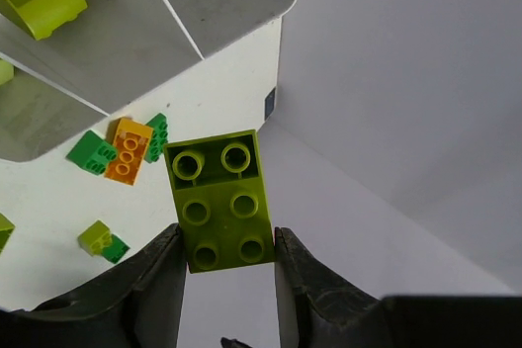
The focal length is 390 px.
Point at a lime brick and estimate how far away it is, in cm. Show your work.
Pixel: (216, 172)
Opposite edges: (209, 137), (230, 267)
Size in pixels = √((230 - 209)² + (267 - 137)²) = 132 px
True size ≈ 4.7 cm
Depth = focal length · true size / size in pixels = 390 · 4.7 / 132 = 13.9 cm
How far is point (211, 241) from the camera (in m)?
0.14
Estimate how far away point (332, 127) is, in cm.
73.1
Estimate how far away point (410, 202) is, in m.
0.78
